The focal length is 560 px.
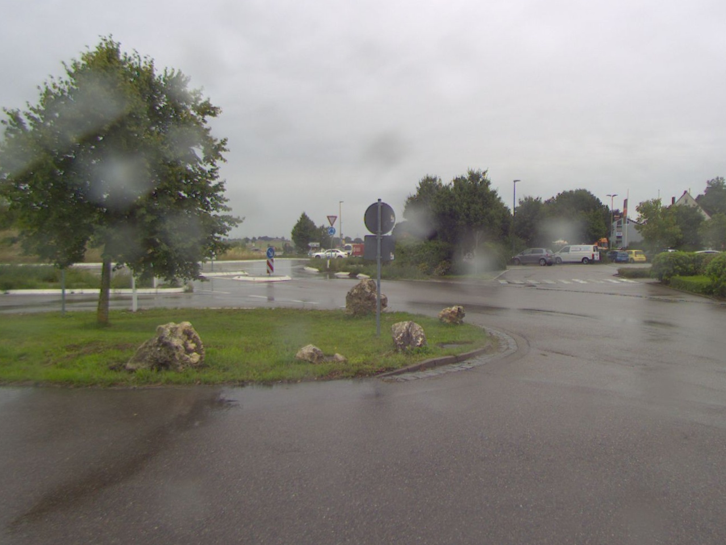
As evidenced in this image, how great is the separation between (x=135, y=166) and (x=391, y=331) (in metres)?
6.02

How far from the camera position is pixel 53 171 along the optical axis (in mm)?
10739

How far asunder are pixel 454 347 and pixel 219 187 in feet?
22.4

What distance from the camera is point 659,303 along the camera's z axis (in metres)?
16.2

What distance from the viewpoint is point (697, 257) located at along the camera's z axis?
24.8 m

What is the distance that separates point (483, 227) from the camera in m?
34.1

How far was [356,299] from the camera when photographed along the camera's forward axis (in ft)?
46.5

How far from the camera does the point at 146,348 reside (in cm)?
685

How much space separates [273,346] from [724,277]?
60.8 feet

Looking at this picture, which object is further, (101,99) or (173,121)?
(173,121)

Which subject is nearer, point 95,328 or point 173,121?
point 95,328

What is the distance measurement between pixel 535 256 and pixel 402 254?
684 inches

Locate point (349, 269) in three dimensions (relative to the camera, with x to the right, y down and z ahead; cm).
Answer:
(-77, -17, 3607)

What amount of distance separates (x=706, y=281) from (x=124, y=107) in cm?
2056

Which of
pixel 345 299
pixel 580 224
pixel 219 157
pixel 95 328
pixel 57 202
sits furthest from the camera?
pixel 580 224

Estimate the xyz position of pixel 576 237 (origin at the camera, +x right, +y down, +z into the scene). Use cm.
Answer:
(2489, -386, 6350)

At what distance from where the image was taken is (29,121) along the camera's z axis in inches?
450

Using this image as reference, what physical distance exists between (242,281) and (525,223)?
37.0m

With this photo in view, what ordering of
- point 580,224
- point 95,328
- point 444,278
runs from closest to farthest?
point 95,328, point 444,278, point 580,224

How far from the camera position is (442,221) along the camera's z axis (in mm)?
34795

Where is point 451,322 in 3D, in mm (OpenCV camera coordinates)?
(1826, 978, 11407)

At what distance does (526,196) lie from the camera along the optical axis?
5923 cm

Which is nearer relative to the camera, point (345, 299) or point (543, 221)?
point (345, 299)
